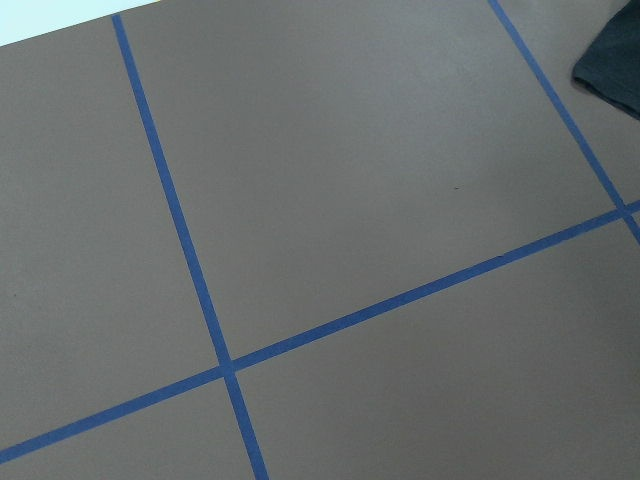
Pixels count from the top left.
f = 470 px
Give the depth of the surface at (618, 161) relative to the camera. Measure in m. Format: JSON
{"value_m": 0.466}
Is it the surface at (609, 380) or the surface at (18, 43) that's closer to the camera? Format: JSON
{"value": "surface at (609, 380)"}
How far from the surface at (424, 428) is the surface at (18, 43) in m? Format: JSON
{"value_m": 0.557}
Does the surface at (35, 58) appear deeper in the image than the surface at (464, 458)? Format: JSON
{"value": true}
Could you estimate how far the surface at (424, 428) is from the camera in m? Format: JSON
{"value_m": 0.387}
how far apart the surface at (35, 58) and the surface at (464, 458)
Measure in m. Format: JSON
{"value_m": 0.566}
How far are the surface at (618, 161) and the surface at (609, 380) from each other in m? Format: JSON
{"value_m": 0.217}
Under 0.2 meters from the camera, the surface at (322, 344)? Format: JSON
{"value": false}
